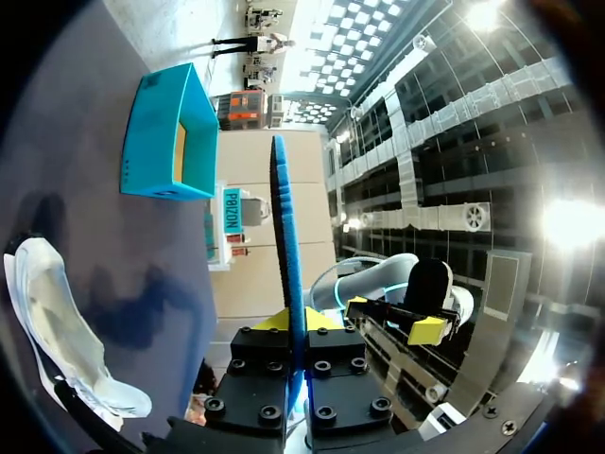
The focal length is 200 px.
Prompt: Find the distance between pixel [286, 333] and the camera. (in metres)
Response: I'd say 0.087 m.

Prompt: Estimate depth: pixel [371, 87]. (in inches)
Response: Pixel [371, 87] sits about 191.9 in away.

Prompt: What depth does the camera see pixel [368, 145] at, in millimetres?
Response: About 5539 mm from the camera.

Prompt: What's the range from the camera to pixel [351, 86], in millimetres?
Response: Approximately 5318 mm.

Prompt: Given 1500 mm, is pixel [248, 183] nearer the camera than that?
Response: no

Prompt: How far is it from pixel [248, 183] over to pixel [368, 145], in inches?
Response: About 183.8 in.

